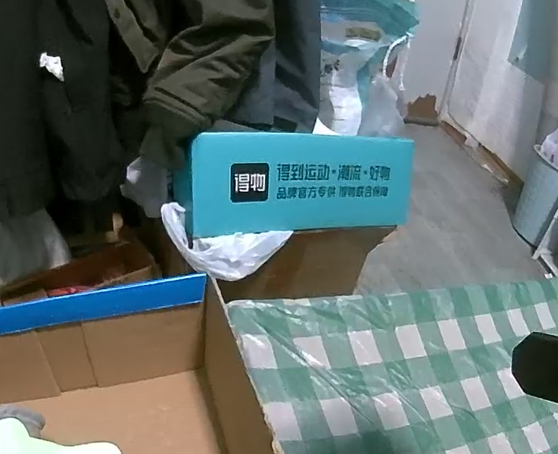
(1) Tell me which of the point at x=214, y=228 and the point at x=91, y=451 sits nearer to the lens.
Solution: point at x=91, y=451
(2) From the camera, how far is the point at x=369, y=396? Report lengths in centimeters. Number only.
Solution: 39.8
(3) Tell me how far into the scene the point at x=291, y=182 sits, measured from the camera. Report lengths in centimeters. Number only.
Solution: 61.9
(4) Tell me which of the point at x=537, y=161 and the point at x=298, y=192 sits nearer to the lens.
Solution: point at x=298, y=192
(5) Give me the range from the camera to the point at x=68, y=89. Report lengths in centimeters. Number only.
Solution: 53.0
